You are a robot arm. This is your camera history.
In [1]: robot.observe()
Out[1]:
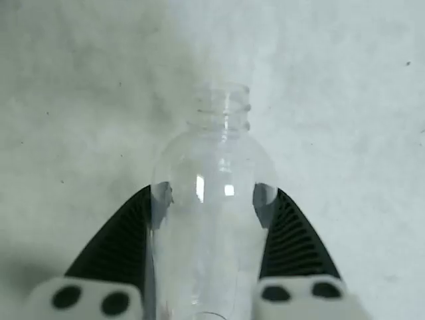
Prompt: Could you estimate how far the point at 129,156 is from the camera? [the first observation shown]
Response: ~0.172 m

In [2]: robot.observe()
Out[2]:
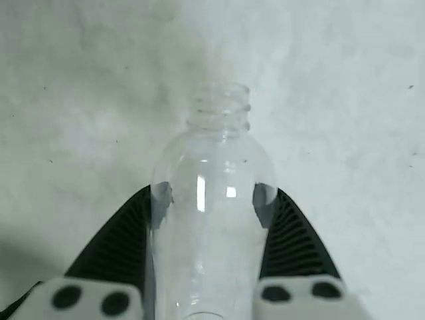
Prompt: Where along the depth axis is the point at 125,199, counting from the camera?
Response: ~0.183 m

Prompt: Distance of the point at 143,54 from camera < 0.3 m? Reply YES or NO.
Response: YES

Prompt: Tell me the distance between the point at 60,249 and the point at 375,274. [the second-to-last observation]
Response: ~0.213 m

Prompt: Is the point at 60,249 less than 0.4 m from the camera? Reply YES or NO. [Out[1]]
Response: YES

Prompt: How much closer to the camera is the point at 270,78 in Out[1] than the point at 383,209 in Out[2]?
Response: 0.028 m

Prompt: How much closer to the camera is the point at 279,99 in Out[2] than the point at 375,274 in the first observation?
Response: 0.048 m

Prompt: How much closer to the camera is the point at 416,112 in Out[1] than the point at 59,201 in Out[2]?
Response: 0.026 m

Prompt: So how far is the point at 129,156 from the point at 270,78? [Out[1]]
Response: ~0.089 m

